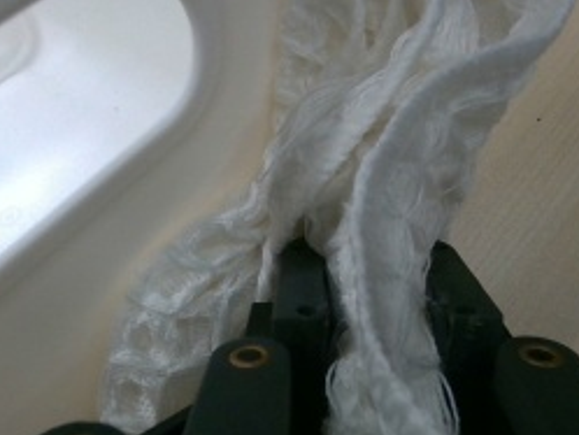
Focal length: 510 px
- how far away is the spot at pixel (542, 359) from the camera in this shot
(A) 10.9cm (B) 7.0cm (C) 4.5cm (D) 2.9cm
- B
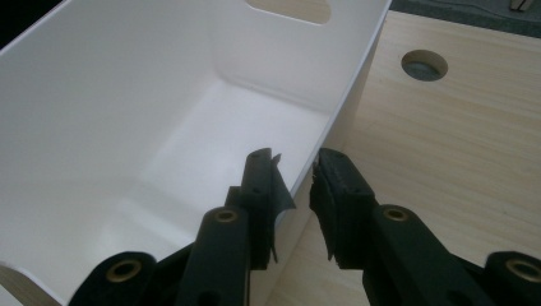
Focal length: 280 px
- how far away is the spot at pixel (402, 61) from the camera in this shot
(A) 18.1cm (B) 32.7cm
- B
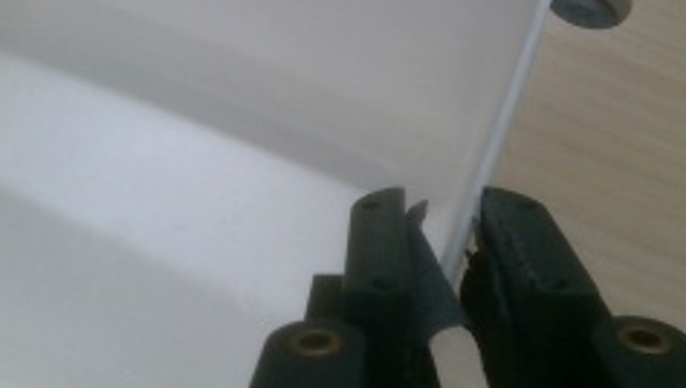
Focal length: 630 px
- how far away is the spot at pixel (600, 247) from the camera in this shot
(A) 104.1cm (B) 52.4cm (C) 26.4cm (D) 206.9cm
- C
